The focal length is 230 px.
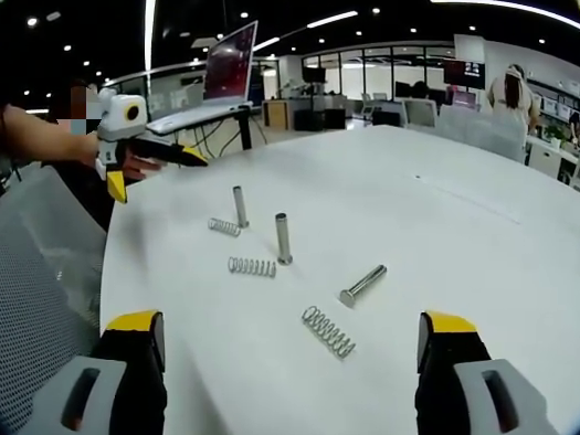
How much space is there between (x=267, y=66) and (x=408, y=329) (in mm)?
6673

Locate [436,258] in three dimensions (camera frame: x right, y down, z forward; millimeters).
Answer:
(171, 48, 231)

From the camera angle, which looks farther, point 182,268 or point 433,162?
point 433,162

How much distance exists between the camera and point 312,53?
532.6 centimetres

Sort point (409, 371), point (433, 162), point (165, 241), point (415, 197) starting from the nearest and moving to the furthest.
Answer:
point (409, 371) < point (165, 241) < point (415, 197) < point (433, 162)

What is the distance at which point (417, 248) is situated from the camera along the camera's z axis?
9.90 inches

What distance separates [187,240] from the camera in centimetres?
30.3

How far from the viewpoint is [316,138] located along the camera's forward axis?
827 mm

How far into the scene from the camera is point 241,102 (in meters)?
0.56

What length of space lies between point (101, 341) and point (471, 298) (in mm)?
282

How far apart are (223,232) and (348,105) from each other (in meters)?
6.34

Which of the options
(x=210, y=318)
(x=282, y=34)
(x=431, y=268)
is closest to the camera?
(x=210, y=318)

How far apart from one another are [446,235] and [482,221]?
10.1 centimetres

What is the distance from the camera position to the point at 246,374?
0.466 ft

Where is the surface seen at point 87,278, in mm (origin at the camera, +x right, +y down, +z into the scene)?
(-280, 87, 227)

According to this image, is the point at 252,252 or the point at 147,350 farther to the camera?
the point at 252,252

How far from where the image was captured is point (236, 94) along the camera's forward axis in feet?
1.86

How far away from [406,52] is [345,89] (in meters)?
2.06

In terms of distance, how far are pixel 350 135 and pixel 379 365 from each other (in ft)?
2.79

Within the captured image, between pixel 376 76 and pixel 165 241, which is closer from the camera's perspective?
pixel 165 241

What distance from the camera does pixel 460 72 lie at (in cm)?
211.9

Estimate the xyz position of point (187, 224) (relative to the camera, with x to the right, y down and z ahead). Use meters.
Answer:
(-0.159, 0.011, 0.339)

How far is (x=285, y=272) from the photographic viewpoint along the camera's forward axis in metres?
0.24
